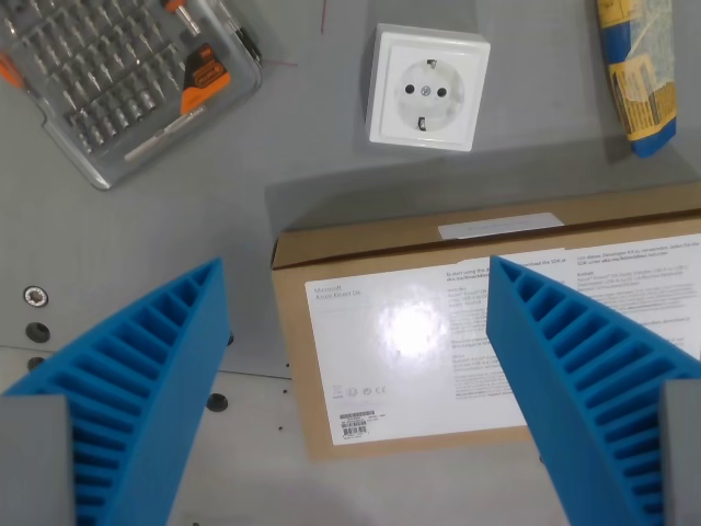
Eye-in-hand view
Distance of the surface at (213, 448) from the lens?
around 547 mm

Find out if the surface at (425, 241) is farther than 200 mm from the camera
yes

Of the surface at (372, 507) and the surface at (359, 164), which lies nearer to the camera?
the surface at (359, 164)

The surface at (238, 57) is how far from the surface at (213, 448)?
around 315 mm

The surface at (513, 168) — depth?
around 447 mm

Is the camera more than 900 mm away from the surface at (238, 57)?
no

